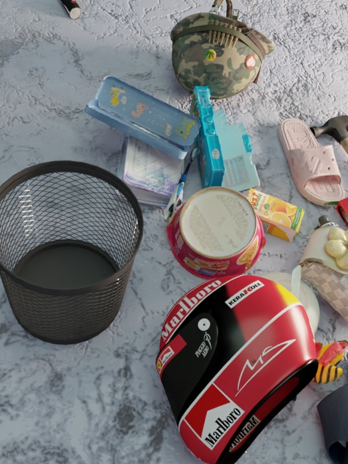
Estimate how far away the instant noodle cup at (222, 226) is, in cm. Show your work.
Endpoints: (166, 232), (264, 232)
True size ≈ 17.8 cm
Size in the image = 264 - 166 = 98 px
Focal length ≈ 610 px
Depth = focal length * true size / size in the image = 610 * 17.8 / 98 = 110.8 cm
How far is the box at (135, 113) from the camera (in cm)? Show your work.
Endpoints: (96, 93), (194, 142)
True size ≈ 20.9 cm
Size in the image = sqrt((194 - 96)^2 + (142 - 93)^2) = 110 px
Depth = focal length * true size / size in the image = 610 * 20.9 / 110 = 115.9 cm
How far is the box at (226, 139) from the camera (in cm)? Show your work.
Endpoints: (206, 86), (224, 186)
True size ≈ 20.9 cm
Size in the image = sqrt((224 - 206)^2 + (186 - 86)^2) = 102 px
Depth = focal length * true size / size in the image = 610 * 20.9 / 102 = 125.0 cm
